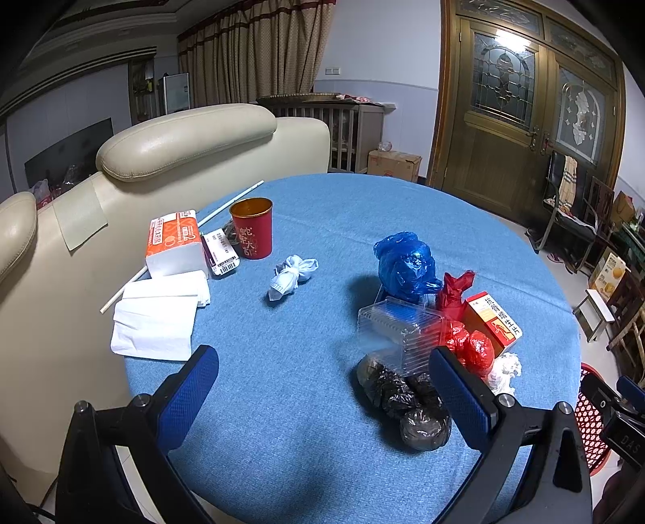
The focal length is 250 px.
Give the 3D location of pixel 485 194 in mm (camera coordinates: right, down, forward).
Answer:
(1758, -878, 2126)

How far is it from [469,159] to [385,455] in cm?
272.8

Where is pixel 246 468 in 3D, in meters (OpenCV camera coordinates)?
(-0.067, 0.169, 0.163)

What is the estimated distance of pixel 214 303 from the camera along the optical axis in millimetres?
319

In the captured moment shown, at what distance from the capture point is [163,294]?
0.281 meters

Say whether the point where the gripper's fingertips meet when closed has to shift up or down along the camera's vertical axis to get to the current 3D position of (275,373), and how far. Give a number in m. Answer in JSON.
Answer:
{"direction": "down", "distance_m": 0.067}

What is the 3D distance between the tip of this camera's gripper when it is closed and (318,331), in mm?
162

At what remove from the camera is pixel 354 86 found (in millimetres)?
2091

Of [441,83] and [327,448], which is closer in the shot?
[327,448]

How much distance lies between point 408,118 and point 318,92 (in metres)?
1.096

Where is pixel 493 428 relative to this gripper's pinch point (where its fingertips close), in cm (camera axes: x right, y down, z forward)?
(5.5, 1.3, -7.7)

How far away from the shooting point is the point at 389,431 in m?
0.195

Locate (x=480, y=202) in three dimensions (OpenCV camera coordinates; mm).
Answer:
(1728, -804, 2208)

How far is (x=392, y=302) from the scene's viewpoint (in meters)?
0.250

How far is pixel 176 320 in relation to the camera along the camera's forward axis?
0.262m

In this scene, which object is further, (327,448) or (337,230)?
(337,230)

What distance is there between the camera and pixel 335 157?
6.841 ft

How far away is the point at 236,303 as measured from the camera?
321 millimetres

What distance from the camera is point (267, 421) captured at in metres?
0.202

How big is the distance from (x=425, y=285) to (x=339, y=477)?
20.6 cm

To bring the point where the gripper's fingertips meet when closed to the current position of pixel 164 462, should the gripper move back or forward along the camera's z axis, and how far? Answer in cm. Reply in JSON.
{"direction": "back", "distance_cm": 9.1}

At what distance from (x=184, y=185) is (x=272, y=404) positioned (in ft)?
1.723

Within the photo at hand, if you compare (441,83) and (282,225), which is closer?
(282,225)

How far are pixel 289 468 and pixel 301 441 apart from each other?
0.030m

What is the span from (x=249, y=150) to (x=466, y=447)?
2.596ft

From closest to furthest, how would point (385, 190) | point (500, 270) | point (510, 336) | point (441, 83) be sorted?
point (510, 336)
point (500, 270)
point (385, 190)
point (441, 83)

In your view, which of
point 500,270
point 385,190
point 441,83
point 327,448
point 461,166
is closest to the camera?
point 327,448
